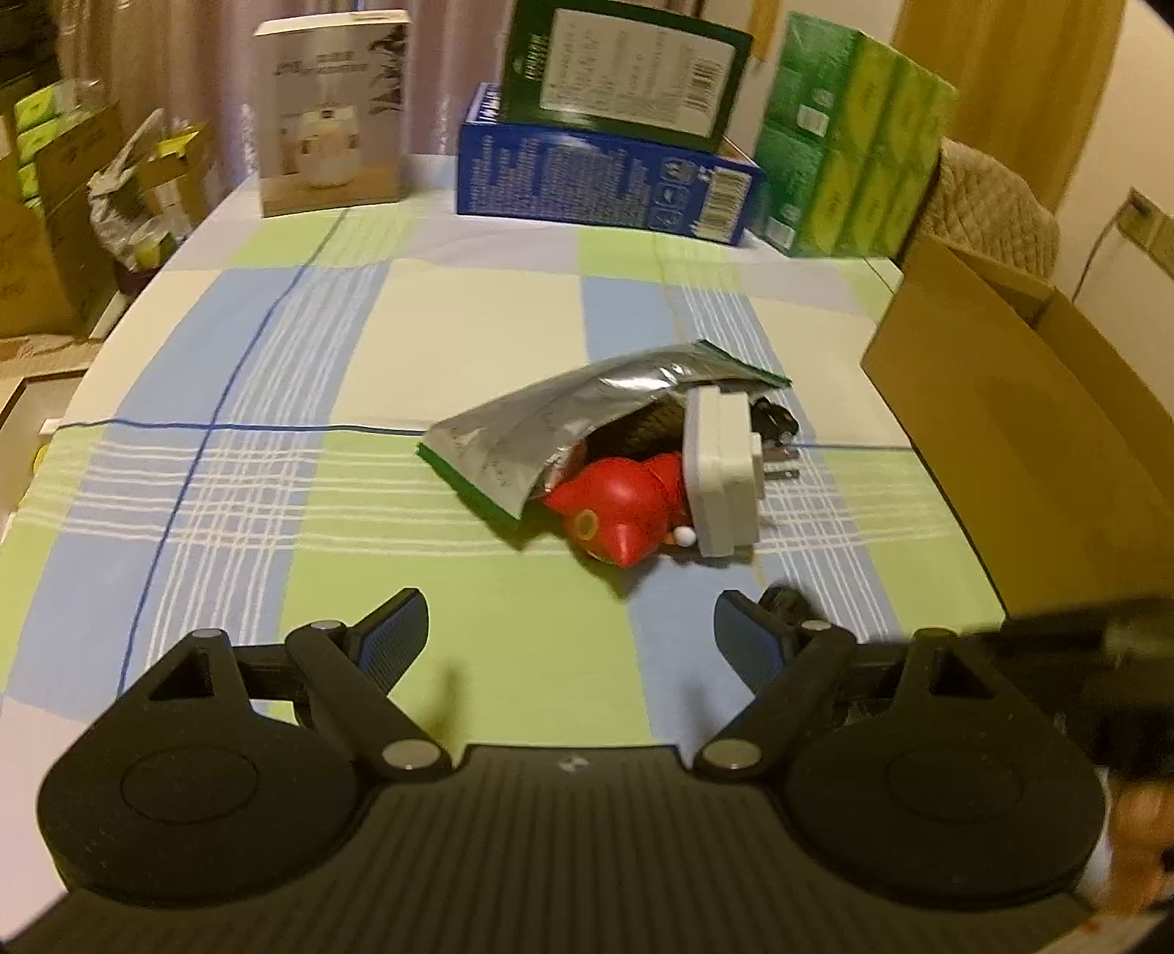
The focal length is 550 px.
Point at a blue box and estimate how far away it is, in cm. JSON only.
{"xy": [515, 170], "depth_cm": 43.0}
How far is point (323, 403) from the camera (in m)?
0.282
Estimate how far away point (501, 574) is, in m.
0.234
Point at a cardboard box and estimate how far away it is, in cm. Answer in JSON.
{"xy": [1037, 432], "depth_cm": 23.3}
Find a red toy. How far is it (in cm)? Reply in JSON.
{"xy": [621, 508], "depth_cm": 22.1}
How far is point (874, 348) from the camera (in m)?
0.383
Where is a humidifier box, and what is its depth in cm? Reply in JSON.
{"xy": [332, 74], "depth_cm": 34.0}
